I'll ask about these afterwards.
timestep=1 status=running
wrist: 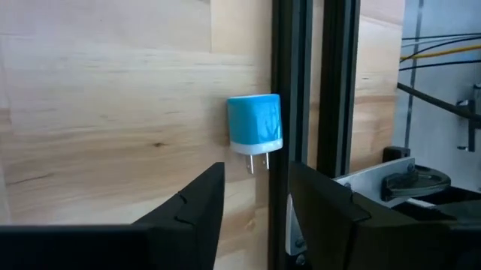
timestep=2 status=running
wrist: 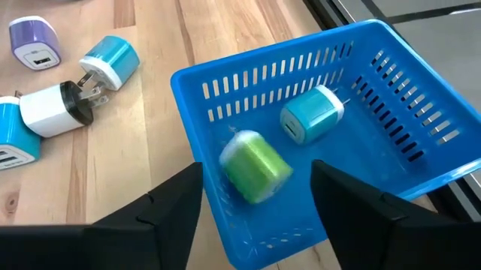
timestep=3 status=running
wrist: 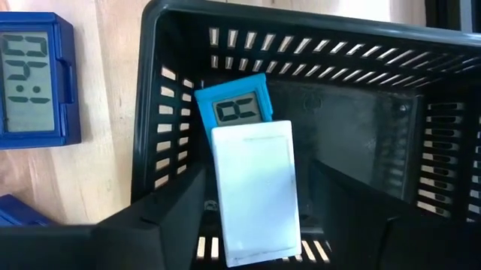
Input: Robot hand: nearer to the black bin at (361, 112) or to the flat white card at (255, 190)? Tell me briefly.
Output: closer: the flat white card
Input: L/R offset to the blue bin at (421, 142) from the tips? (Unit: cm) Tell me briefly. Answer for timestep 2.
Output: For the blue bin at (421, 142): 10.9 centimetres right.
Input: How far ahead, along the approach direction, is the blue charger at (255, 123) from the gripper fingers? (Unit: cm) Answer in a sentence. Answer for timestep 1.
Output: That'd be 4.9 centimetres.
